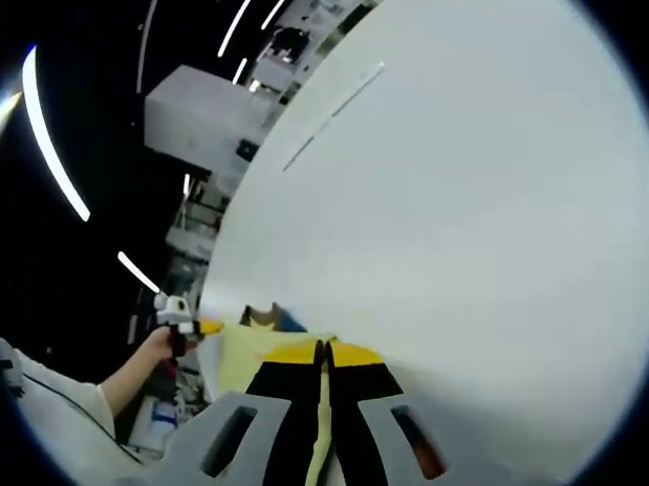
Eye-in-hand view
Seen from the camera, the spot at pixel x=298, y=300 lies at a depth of 9in.
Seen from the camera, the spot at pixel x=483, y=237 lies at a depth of 3in.
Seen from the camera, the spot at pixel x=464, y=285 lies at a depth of 3in.
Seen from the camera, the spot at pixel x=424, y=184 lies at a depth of 5in.
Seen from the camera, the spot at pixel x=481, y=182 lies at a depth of 4in.
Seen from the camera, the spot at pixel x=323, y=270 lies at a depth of 8in.
